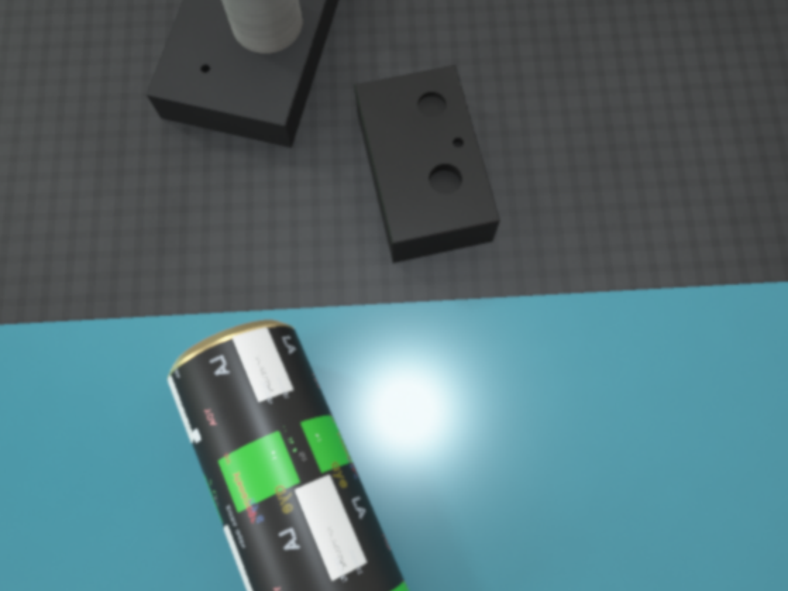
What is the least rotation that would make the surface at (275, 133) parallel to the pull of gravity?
0 deg
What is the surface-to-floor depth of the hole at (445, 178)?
7 millimeters
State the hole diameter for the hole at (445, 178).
15 millimeters
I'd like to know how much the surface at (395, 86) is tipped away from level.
0 deg
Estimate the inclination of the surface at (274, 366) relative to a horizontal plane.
35 deg
